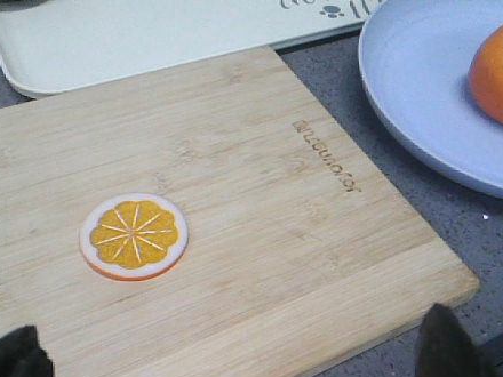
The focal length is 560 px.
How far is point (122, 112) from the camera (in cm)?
36.6
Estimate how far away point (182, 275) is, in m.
0.294
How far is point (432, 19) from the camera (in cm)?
46.2
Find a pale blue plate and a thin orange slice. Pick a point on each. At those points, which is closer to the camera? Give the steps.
Pale blue plate: at (420, 45), depth ≈ 45.0 cm
Thin orange slice: at (135, 233), depth ≈ 30.3 cm
Compare the depths: 30.3 < 45.0
Closer to the camera: thin orange slice
